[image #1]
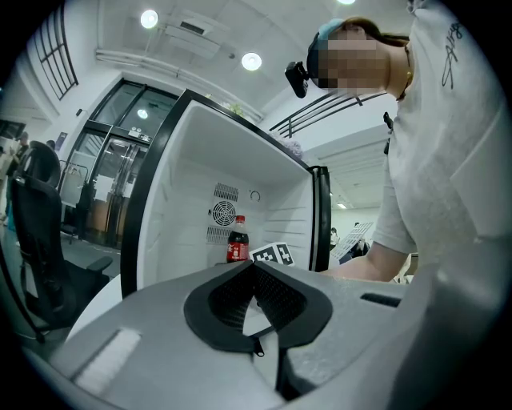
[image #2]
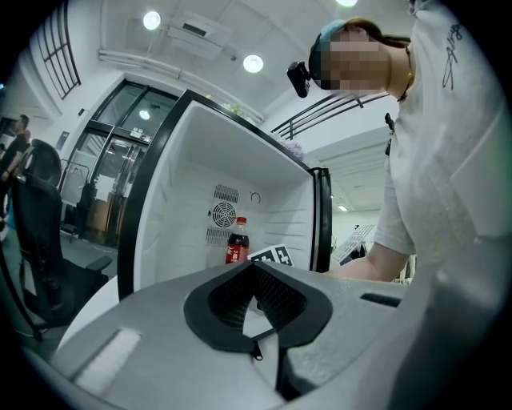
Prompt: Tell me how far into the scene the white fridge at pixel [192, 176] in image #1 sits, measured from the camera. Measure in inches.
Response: 13.7 in

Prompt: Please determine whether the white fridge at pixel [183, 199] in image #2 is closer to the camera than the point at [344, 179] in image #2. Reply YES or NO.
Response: YES

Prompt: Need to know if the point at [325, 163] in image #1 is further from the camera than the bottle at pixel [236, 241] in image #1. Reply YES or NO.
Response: YES

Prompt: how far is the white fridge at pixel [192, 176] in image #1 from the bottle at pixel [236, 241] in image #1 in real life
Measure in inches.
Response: 9.4 in

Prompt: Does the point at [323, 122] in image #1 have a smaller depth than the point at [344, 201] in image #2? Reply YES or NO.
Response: YES

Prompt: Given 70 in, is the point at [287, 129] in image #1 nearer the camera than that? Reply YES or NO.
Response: NO

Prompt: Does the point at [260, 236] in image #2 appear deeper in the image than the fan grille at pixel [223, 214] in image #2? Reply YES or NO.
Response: YES

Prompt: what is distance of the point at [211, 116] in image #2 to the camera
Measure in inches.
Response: 7.5 in

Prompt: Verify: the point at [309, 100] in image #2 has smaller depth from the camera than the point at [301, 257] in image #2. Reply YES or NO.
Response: NO

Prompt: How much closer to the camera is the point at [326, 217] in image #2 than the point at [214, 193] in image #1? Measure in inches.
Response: 2.6 in

